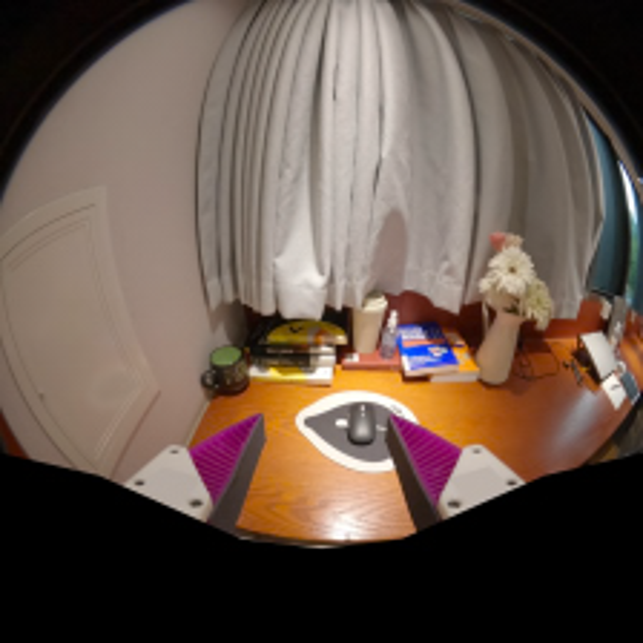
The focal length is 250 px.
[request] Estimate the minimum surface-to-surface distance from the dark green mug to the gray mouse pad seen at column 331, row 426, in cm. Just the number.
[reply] 16
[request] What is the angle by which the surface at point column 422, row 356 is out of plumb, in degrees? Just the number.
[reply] 82
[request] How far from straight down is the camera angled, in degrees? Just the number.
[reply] 60
